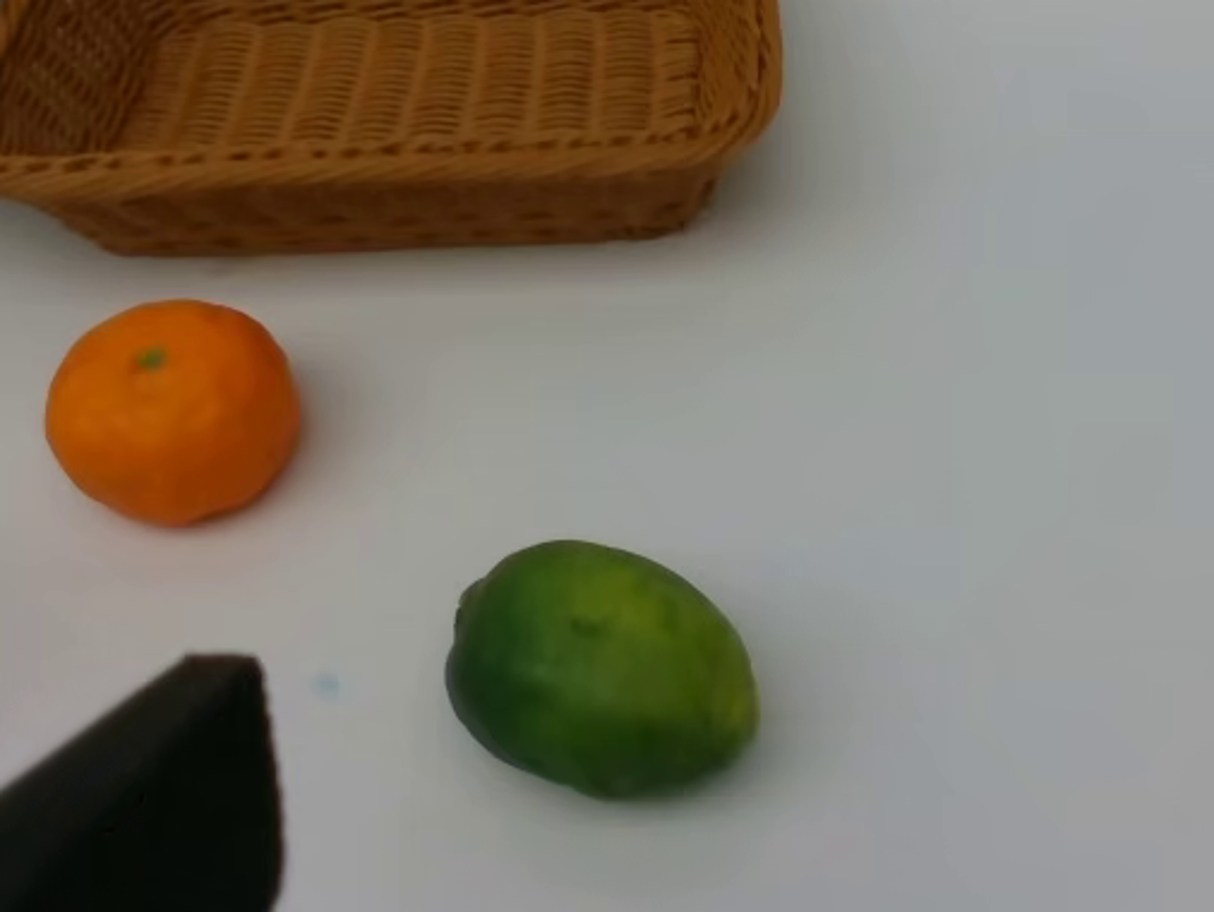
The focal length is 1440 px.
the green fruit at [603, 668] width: 8.4 cm.
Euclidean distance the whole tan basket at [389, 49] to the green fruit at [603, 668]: 36.6 cm.
